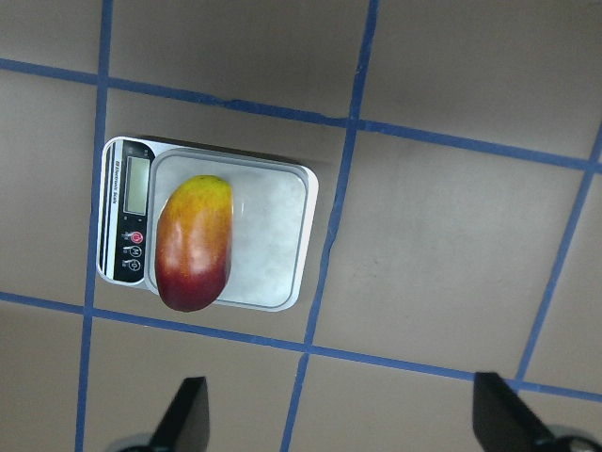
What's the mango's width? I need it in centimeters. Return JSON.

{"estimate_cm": 6.2}

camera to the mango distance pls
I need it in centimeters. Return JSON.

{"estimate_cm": 36.5}

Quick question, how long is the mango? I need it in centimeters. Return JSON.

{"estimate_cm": 12.0}

